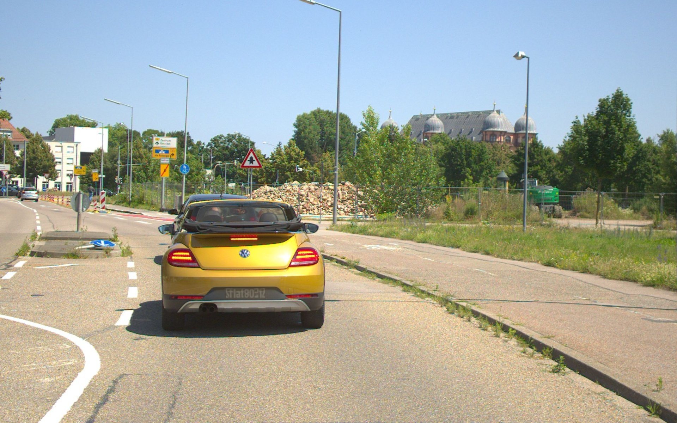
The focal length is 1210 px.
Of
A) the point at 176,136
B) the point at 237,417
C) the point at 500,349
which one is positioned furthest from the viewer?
the point at 176,136

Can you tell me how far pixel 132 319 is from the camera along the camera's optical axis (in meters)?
14.6

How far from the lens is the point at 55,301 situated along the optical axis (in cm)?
1645

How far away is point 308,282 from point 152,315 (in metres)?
3.40

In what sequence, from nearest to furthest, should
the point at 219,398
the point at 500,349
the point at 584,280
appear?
the point at 219,398, the point at 500,349, the point at 584,280

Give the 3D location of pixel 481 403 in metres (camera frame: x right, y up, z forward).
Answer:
(1.07, -1.44, 8.94)

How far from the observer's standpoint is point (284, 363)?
11006 millimetres

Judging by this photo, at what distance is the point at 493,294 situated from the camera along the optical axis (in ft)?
59.0

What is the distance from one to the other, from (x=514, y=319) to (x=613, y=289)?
5555 mm

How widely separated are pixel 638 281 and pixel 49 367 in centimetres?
1247

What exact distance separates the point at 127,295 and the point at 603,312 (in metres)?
6.78

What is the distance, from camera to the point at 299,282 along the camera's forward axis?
12.3 meters

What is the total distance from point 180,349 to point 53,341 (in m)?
1.45

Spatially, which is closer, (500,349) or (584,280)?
(500,349)

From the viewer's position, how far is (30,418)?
324 inches

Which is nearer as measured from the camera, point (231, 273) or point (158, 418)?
point (158, 418)

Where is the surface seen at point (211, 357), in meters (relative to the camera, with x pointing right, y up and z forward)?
(-1.22, -1.45, 11.73)

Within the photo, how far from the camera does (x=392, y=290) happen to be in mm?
19198

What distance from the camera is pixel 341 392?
30.7ft

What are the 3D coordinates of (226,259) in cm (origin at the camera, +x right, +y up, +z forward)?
(-112, -54, 1233)

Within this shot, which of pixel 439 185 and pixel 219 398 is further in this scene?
pixel 439 185

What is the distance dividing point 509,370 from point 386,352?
5.02 ft

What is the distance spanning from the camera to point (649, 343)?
12108 millimetres
